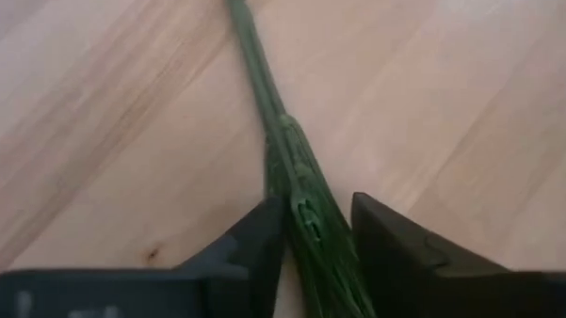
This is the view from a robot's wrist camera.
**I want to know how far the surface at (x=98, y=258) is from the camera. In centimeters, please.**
9.0 centimetres.

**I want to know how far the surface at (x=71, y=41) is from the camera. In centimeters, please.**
8.9 centimetres.

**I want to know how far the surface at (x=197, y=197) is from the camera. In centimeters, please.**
9.7 centimetres.

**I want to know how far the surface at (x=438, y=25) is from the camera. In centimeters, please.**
11.8 centimetres.

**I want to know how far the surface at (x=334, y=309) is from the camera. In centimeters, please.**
10.1 centimetres.

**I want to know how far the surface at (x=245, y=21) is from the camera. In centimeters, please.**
10.0 centimetres.

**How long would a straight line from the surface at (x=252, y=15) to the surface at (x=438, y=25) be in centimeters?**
7.2 centimetres.

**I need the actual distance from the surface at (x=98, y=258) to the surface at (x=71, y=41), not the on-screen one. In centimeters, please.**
6.4 centimetres.

